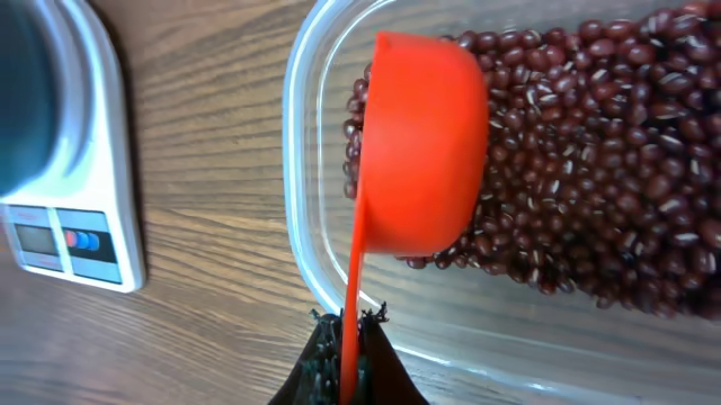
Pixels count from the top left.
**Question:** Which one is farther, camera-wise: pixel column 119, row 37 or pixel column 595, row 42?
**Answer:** Pixel column 119, row 37.

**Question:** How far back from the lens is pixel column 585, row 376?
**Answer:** 0.154 m.

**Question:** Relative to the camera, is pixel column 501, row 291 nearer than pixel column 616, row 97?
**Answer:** No.

